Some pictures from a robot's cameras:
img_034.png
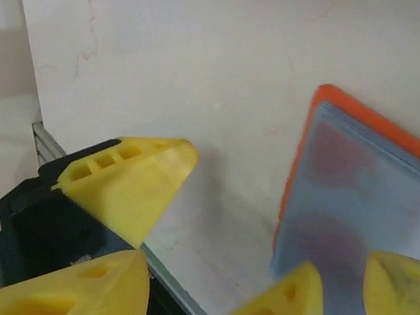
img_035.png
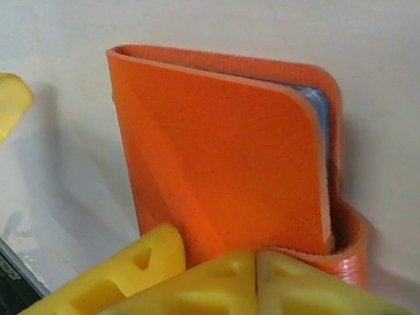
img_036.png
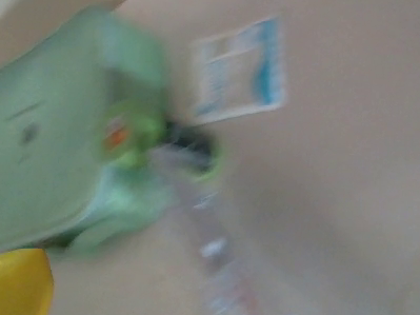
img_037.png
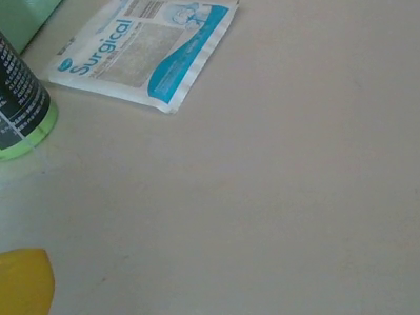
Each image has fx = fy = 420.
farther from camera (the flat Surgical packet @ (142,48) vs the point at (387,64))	the flat Surgical packet @ (142,48)
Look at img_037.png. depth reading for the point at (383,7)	9.5 in
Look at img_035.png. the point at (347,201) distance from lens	3.6 in
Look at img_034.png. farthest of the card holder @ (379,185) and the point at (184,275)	the point at (184,275)
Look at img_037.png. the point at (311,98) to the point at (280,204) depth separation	1.2 in
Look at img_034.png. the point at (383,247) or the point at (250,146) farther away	the point at (250,146)
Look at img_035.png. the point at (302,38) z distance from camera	3.3 in
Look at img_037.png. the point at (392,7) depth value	9.5 in
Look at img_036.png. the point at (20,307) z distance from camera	3.6 in
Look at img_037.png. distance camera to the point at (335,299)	6.2 in
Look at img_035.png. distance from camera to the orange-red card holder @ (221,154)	3.8 in
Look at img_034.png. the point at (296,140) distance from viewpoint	6.9 in
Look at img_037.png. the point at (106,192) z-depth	8.3 in
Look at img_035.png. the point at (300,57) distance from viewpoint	3.4 in
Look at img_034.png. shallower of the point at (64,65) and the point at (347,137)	the point at (347,137)
